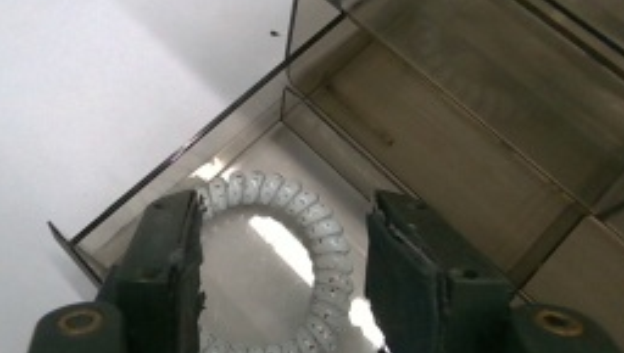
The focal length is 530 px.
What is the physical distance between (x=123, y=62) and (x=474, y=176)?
0.358 feet

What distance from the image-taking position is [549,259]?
14.8 centimetres

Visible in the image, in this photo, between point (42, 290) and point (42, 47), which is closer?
point (42, 290)

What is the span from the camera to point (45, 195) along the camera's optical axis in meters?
0.138

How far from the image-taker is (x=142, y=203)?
12.4 cm

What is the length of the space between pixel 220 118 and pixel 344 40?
52mm

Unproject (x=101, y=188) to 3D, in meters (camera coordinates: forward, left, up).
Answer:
(0.142, 0.059, -0.003)

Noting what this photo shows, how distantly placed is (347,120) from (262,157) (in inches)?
1.10

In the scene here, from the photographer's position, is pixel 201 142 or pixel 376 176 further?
pixel 376 176

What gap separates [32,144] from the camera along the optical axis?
14.4 cm

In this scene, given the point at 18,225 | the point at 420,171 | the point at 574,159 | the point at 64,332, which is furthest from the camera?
the point at 420,171

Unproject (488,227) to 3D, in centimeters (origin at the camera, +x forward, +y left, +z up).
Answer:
(15.0, -4.7, -1.4)

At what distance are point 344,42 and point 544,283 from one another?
0.085 meters

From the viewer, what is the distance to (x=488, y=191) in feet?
0.507

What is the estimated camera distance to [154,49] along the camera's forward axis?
6.39 inches

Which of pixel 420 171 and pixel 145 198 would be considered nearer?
pixel 145 198

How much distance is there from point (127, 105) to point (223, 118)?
46mm

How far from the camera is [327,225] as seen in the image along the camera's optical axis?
0.450ft

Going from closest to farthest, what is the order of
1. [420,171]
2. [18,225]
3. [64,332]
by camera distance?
[64,332] < [18,225] < [420,171]

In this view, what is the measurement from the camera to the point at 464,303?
0.073m

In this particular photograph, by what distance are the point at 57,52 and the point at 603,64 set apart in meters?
0.142

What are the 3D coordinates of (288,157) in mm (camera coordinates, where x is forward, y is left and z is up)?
(150, 7, 5)

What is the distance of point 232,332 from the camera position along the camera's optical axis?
12.9 centimetres
